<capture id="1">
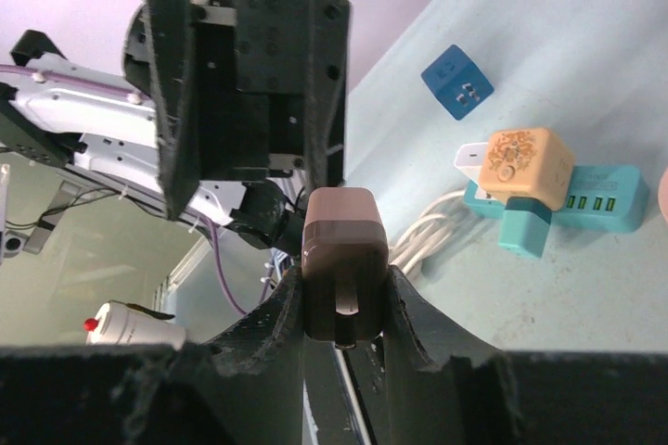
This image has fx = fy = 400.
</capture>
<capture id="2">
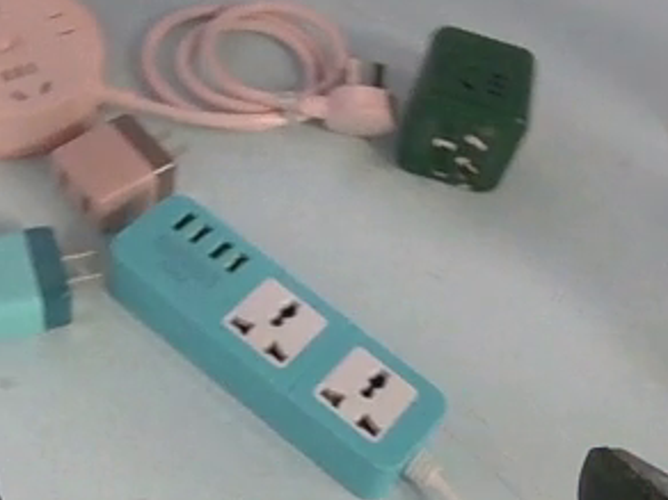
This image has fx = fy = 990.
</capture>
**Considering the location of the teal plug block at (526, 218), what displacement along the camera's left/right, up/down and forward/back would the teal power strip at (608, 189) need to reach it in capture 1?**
left 70mm; down 24mm; back 1mm

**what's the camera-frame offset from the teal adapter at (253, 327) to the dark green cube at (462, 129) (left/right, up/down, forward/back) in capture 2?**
right 101mm; up 101mm; forward 70mm

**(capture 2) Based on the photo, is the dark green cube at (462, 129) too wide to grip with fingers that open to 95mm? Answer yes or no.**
no

